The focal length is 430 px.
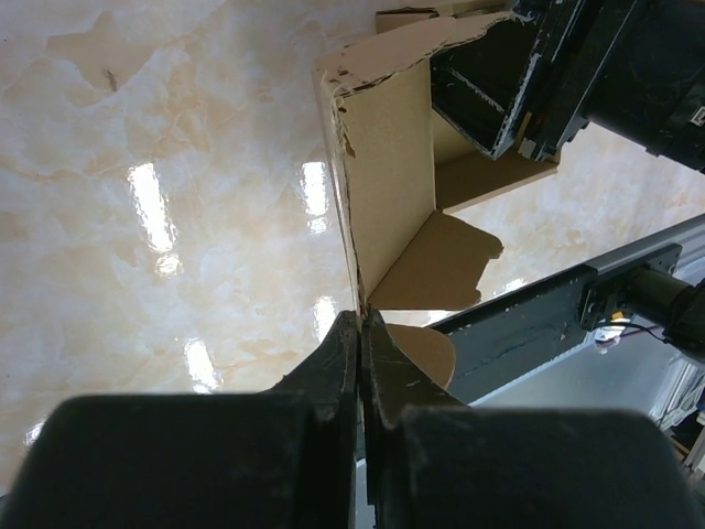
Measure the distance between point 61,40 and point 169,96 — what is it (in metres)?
0.048

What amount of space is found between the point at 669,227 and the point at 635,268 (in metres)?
0.087

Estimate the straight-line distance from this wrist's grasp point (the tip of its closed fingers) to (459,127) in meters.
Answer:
0.134

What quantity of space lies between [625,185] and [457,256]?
35.6cm

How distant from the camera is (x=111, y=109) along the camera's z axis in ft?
0.684

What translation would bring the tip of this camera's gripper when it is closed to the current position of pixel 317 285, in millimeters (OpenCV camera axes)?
(-31, -4, 170)

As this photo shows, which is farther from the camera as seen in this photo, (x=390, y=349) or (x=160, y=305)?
(x=160, y=305)

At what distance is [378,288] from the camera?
0.653ft

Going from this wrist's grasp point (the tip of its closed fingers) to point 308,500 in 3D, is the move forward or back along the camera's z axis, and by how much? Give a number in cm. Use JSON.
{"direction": "back", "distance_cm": 10.4}

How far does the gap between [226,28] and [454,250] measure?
0.163 m

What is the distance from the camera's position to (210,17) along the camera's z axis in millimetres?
212

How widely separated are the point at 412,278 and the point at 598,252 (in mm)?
396

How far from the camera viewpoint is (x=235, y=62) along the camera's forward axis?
22.6cm

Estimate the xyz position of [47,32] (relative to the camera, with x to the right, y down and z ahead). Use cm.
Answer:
(-13.5, -10.1, 18.5)

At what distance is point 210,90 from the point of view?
0.227 meters

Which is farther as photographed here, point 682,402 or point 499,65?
point 682,402

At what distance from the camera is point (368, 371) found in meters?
0.091

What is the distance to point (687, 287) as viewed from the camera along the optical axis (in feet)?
1.663

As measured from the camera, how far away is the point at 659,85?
0.556ft

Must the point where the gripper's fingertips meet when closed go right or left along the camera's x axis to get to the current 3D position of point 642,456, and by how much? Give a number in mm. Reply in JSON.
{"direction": "right", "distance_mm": 20}

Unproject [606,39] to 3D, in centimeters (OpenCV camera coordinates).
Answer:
(9.6, -8.7, 16.5)

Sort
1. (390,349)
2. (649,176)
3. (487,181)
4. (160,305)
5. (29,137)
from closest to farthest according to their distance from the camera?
(390,349)
(29,137)
(160,305)
(487,181)
(649,176)

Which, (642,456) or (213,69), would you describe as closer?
(642,456)

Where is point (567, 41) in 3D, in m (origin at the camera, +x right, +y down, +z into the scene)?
(0.088, -0.094, 0.178)

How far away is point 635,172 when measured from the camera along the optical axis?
1.533 feet

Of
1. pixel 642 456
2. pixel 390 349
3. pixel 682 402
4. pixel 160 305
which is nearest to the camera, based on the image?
pixel 642 456

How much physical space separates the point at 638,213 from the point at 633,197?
0.102 feet
